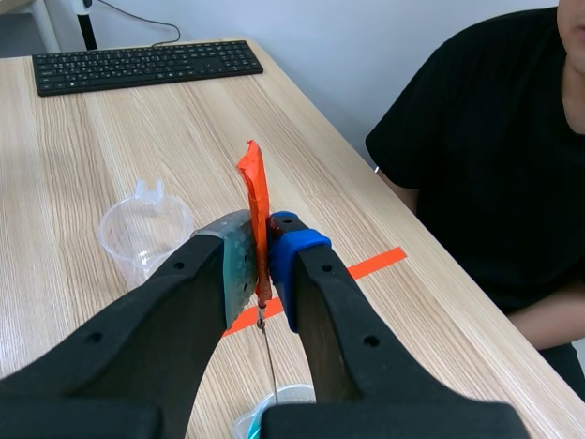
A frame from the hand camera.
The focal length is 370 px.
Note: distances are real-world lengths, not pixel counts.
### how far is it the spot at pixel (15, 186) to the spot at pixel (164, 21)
59 centimeters

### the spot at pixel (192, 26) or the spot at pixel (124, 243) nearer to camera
The spot at pixel (124, 243)

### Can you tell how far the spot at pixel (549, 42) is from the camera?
43 centimeters

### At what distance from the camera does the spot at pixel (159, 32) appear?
92 centimeters

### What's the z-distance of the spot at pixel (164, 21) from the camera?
90 centimeters

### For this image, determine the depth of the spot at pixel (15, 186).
51 centimeters

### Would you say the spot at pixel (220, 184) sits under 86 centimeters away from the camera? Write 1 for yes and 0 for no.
1

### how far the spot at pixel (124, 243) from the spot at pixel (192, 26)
68 centimeters

